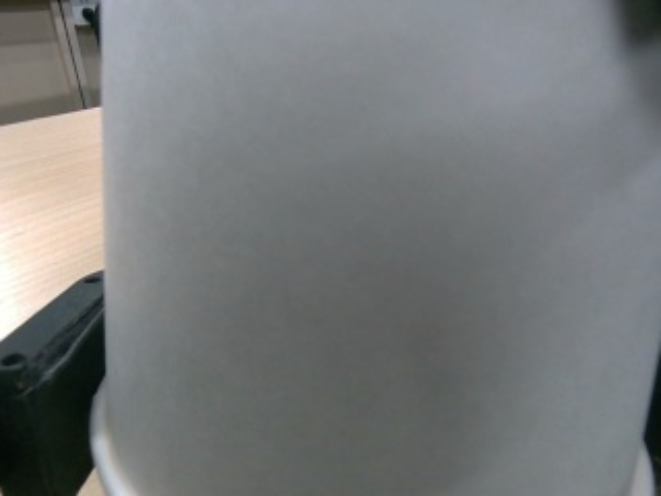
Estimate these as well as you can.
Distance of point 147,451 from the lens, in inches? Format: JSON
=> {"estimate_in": 2.3}
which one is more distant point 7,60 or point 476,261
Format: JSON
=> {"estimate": "point 7,60"}
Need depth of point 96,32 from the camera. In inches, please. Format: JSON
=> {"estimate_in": 58.6}
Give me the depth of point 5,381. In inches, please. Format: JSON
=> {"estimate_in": 2.3}
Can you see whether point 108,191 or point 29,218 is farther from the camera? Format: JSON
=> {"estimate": "point 29,218"}
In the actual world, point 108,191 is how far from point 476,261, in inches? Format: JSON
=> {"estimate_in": 1.8}
